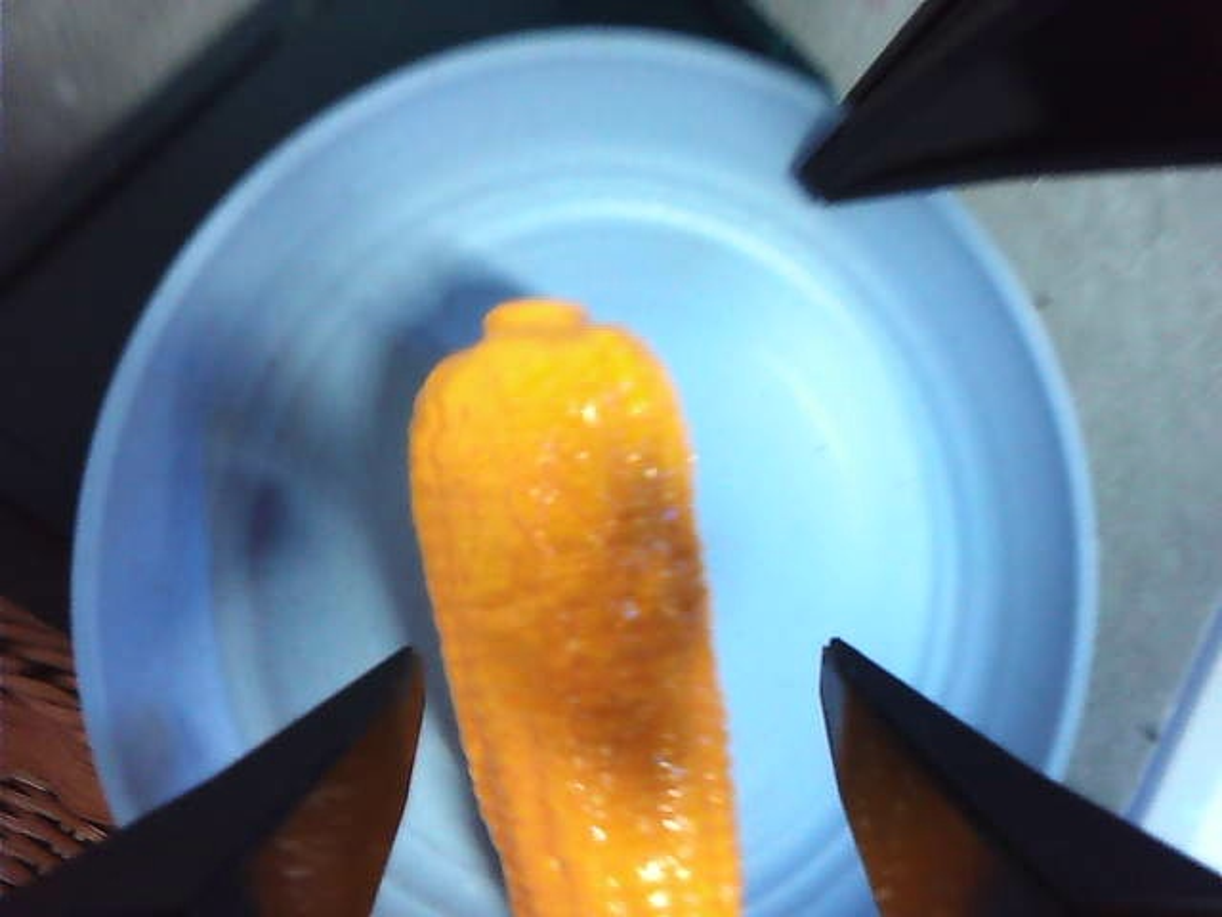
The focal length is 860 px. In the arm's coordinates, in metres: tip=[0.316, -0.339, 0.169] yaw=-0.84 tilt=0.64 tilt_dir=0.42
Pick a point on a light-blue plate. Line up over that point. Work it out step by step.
Light-blue plate: pixel (898, 476)
Where the gripper would land: (592, 669)
Gap right in the image ≈ 0.114 m
Gap up in the image ≈ 0.060 m
Image right, in the arm's axes = (cos(yaw), sin(yaw)) = (cos(-0.84), sin(-0.84)) = (0.667, -0.745)
Image up, in the arm's axes = (-sin(yaw), cos(yaw)) = (0.745, 0.667)
Move = gap right × image right + gap up × image up = 0.114 × (0.667, -0.745) + 0.060 × (0.745, 0.667) = (0.121, -0.045) m
New position = tip + move = (0.316, -0.339) + (0.121, -0.045) = (0.437, -0.384) m
Distance to move = √(0.121² + (-0.045)²) = 0.129 m
Lined up before the move (within 0.02 m)? 0.129 ≥ 0.02, so no
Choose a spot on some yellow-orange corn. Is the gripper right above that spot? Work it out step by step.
Yellow-orange corn: pixel (573, 614)
Where the gripper would land: (592, 669)
Gap right in the image ≈ -0.003 m
Gap up in the image ≈ 0.010 m
Image right, in the arm's axes = (cos(yaw), sin(yaw)) = (cos(-0.84), sin(-0.84)) = (0.667, -0.745)
Image up, in the arm's axes = (-sin(yaw), cos(yaw)) = (0.745, 0.667)
Move = gap right × image right + gap up × image up = -0.003 × (0.667, -0.745) + 0.010 × (0.745, 0.667) = (0.005, 0.009) m
New position = tip + move = (0.316, -0.339) + (0.005, 0.009) = (0.321, -0.330) m
Distance to move = √(0.005² + 0.009²) = 0.010 m
Lined up (within 0.02 m)? 0.010 < 0.02, so yes
